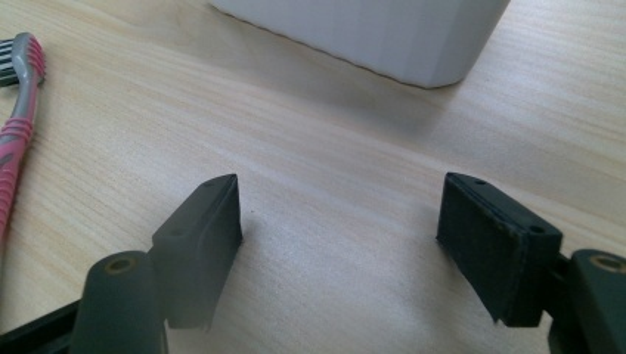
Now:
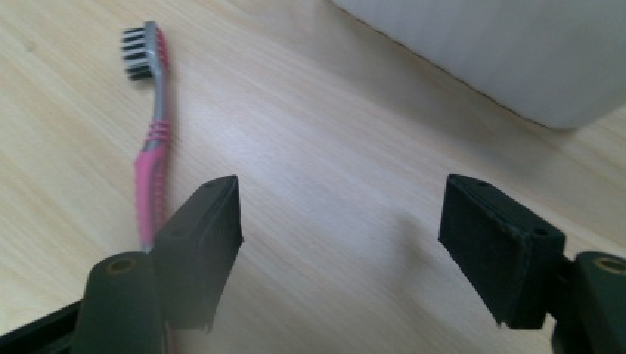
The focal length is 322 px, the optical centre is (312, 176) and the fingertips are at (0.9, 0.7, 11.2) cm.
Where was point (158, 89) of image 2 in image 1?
[22, 89]
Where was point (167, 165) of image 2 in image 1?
[24, 163]
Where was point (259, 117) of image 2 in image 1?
[137, 111]
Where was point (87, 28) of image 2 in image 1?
out of view
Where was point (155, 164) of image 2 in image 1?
[3, 159]
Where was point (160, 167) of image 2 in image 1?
[10, 163]
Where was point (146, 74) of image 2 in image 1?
[15, 81]
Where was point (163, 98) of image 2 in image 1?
[26, 97]
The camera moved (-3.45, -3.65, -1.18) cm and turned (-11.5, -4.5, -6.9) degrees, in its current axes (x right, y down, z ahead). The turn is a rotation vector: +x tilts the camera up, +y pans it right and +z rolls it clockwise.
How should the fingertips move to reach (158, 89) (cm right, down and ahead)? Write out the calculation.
Same point in image 1: (22, 89)
Lens distortion: small
Without the rotation = (22, 89) rotated by (11.5, 4.5, 6.9) degrees = (59, -11)
Disparity in y = -11 - 89 = -100 px
Pixels from centre = -11 - 176 = -187 px
Depth = (focal length · move down - pixels from centre · move ahead) / disparity = (322 · (-3.65) - (-187) · (-1.18)) / (-100) = (-1175.3 - 220.66) / (-100) = -1395.96 / (-100) = 14.0 cm
Right of the camera = (x - centre x) · depth / focal length = (158 - 312) · 14.0 / 322 = -6.7 cm
Down from the camera = (y - centre y) · depth / focal length = (89 - 176) · 14.0 / 322 = -3.8 cm
Offset = (right, down, depth) - fingertips = (-6.7, -3.8, 14.0) - (0.9, 0.7, 11.2) = (-7.6, -4.5, 2.8) cm
If I closed now, would that point be between the fingertips? no
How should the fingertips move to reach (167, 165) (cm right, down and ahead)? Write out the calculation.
Same point in image 1: (24, 163)
Lens distortion: small
Without the rotation = (24, 163) rotated by (11.5, 4.5, 6.9) degrees = (64, 67)
Disparity in x = 64 - 167 = -103 px
Pixels from centre = 64 - 312 = -248 px
Depth = (focal length · move right - pixels from centre · move ahead) / disparity = (322 · (-3.45) - (-248) · (-1.18)) / (-103) = (-1110.9 - 292.64) / (-103) = -1403.54 / (-103) = 13.6 cm
Right of the camera = (x - centre x) · depth / focal length = (167 - 312) · 13.6 / 322 = -6.1 cm
Down from the camera = (y - centre y) · depth / focal length = (165 - 176) · 13.6 / 322 = -0.5 cm
Offset = (right, down, depth) - fingertips = (-6.1, -0.5, 13.6) - (0.9, 0.7, 11.2) = (-7.0, -1.2, 2.4) cm
If I closed now, would that point be between the fingertips? no
